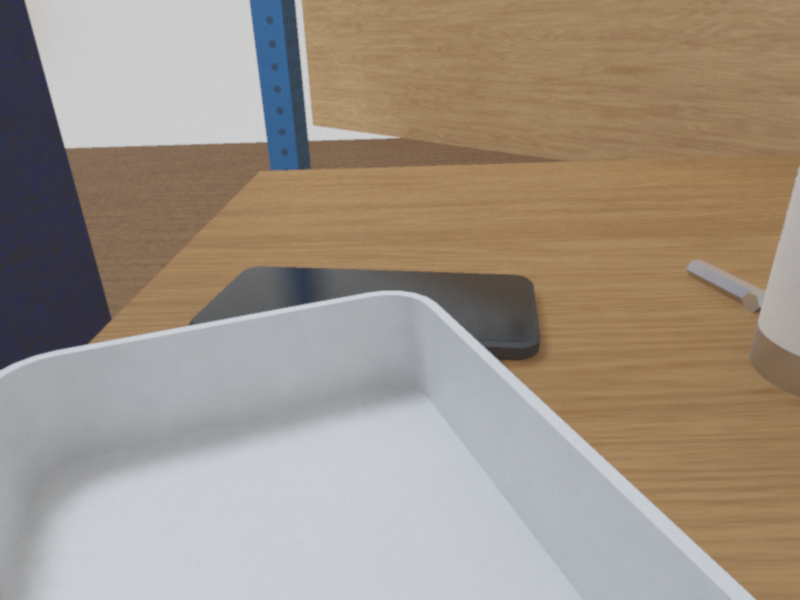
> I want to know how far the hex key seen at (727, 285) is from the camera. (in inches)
10.6 inches
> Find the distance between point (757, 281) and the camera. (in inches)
11.4 inches
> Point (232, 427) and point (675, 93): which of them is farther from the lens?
Point (675, 93)
